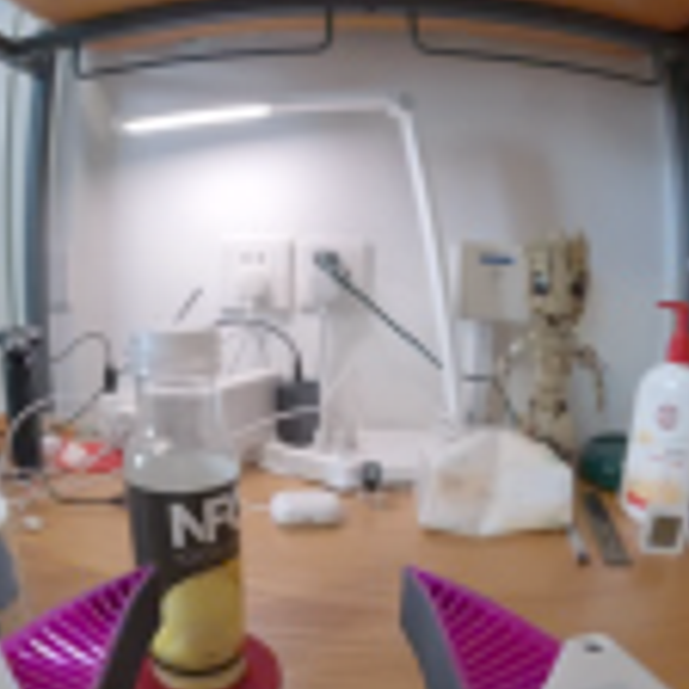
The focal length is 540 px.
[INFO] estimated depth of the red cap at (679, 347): 39.9cm.
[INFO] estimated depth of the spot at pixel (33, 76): 55.8cm.
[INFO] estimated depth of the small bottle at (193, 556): 20.7cm.
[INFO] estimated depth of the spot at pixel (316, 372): 64.2cm.
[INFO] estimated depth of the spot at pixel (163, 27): 49.5cm.
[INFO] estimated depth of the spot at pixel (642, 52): 54.3cm.
